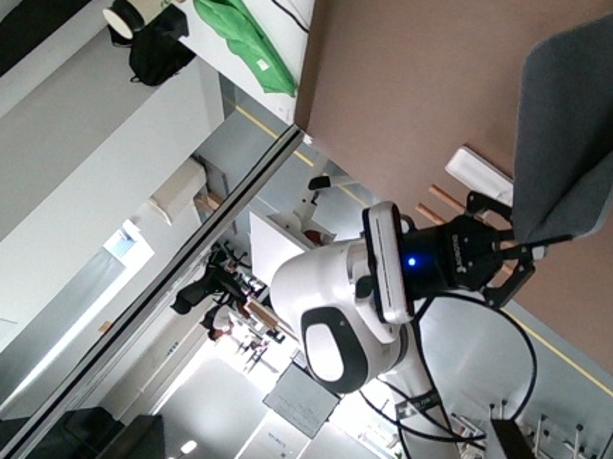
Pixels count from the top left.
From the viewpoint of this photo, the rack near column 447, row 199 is 119.6 cm away.
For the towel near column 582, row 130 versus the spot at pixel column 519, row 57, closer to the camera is the towel near column 582, row 130.
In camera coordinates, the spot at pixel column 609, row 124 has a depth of 53.5 cm.
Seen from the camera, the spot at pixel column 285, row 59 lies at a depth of 122.9 cm.
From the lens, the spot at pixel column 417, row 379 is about 69.1 cm away.
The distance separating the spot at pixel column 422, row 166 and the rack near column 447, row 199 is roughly 9.3 cm.
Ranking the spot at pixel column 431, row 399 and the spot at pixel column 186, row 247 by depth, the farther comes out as the spot at pixel column 186, row 247.
